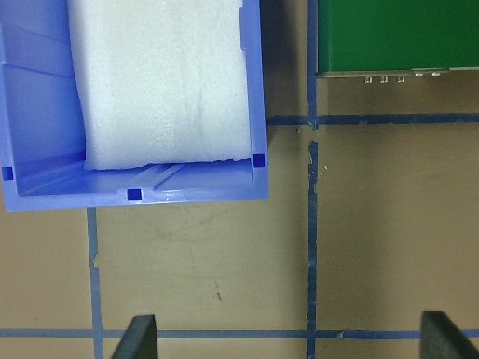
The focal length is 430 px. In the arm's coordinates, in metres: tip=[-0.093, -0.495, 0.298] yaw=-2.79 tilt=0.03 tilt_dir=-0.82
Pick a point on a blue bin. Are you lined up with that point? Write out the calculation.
Blue bin: pixel (40, 133)
Going straight down, the gripper lands at: (268, 198)
Gap right in the picture ≈ -0.190 m
Gap up in the picture ≈ 0.073 m
Picture right, in the arm's axes = (cos(yaw), sin(yaw)) = (cos(-2.79), sin(-2.79)) = (-0.939, -0.344)
Picture up, in the arm's axes = (-sin(yaw), cos(yaw)) = (0.344, -0.939)
Move = gap right · picture right + gap up · picture up = -0.190 · (-0.939, -0.344) + 0.073 · (0.344, -0.939) = (0.204, -0.003) m
New position = tip + move = (-0.093, -0.495) + (0.204, -0.003) = (0.111, -0.498) m
Distance to move = √(0.204² + (-0.003)²) = 0.204 m
Lined up (within 0.02 m)? 0.204 ≥ 0.02, so no
